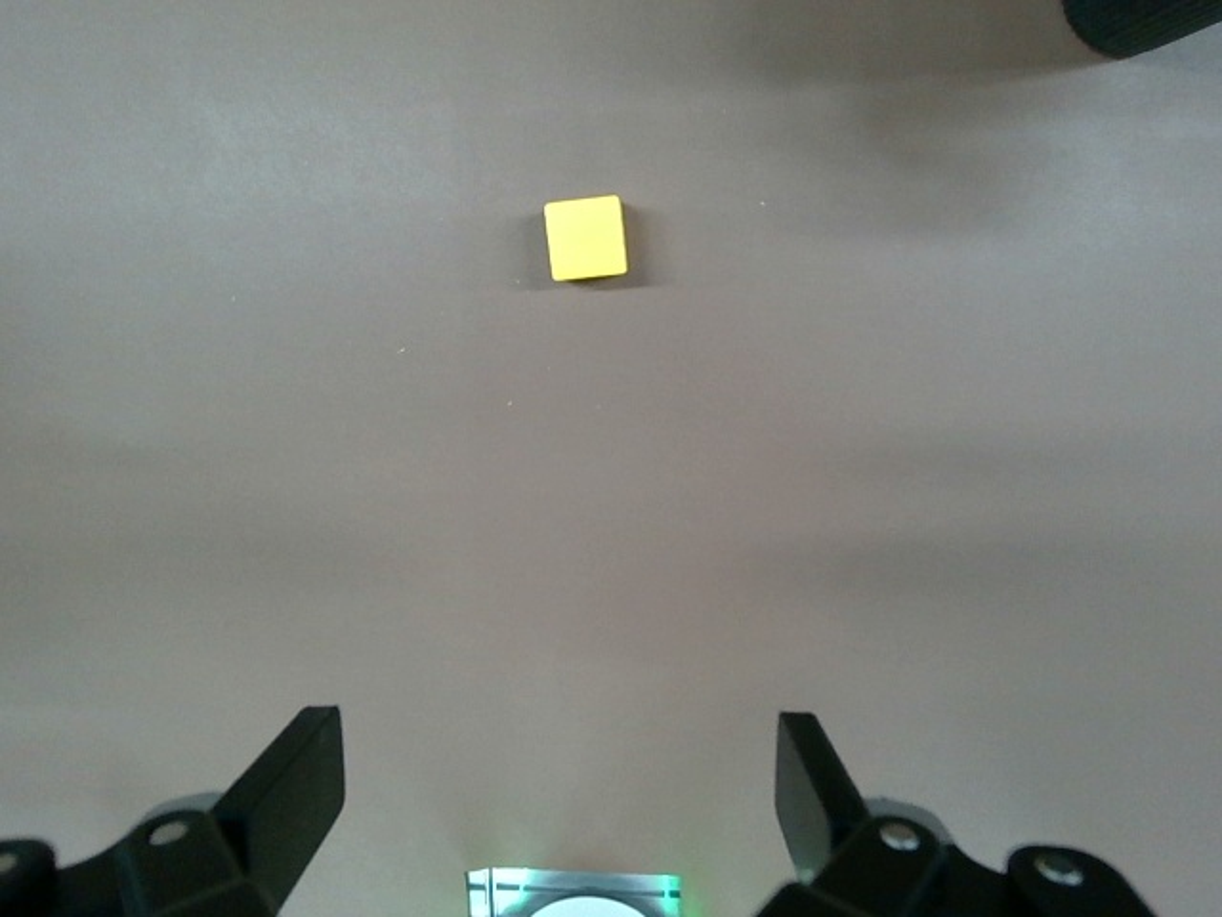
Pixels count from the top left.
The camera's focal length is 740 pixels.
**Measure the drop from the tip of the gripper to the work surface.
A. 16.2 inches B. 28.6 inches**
A

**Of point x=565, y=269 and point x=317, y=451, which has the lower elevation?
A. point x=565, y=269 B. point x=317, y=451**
B

